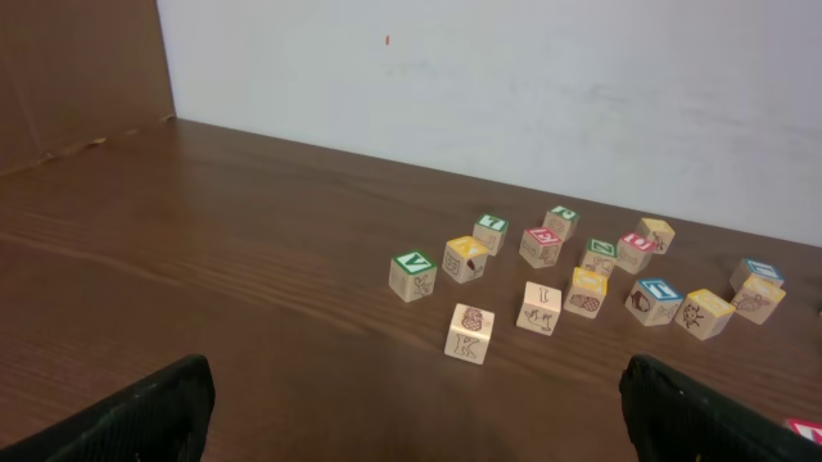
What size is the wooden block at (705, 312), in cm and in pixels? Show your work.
Physical span ≈ 4.0 cm
Endpoints: (691, 333), (716, 296)
Span in pixels = √((716 − 691)² + (333 − 296)²) = 45 px
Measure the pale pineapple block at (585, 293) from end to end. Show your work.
Physical span ≈ 3.8 cm
Endpoints: (580, 313), (592, 273)
Span in pixels = √((592 − 580)² + (313 − 273)²) = 42 px
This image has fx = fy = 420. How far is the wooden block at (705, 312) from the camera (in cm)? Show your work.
Depth = focal length × physical span / span in pixels = 420 × 4.0 / 45 = 37.3 cm
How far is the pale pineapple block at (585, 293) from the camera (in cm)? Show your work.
Depth = focal length × physical span / span in pixels = 420 × 3.8 / 42 = 38.0 cm
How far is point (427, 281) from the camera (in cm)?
36.7
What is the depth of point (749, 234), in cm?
56.5
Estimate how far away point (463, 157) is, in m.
0.614
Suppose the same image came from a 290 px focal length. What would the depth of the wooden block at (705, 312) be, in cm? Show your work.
Depth = focal length × physical span / span in pixels = 290 × 4.0 / 45 = 25.8 cm
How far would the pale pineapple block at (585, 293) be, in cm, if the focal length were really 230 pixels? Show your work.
Depth = focal length × physical span / span in pixels = 230 × 3.8 / 42 = 20.8 cm
